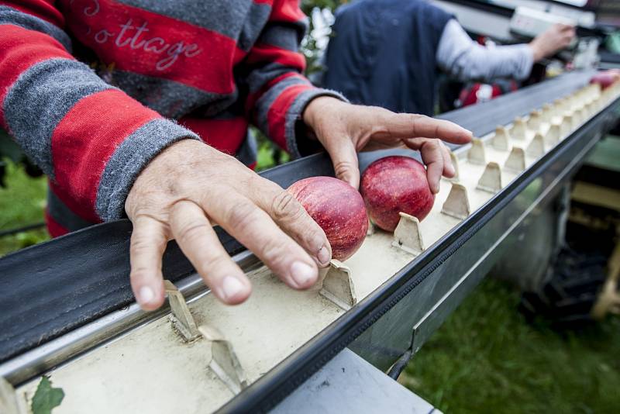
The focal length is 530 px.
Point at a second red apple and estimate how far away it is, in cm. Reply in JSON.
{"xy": [395, 191], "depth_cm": 53.0}
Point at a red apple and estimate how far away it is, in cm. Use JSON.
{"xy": [334, 212], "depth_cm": 47.0}
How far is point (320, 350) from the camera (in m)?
0.354
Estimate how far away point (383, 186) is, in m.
0.544
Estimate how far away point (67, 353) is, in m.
0.375
